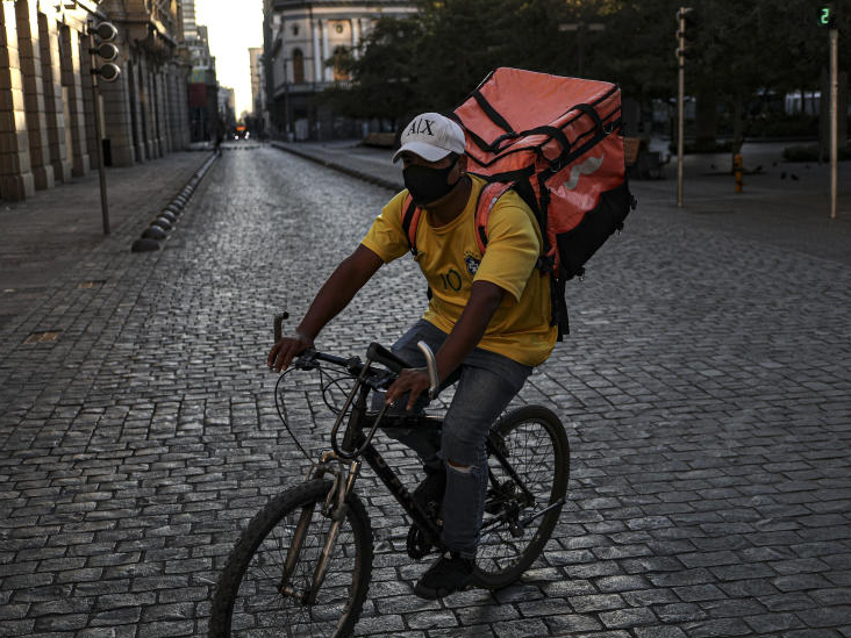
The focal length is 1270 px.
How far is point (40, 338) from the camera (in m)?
10.500
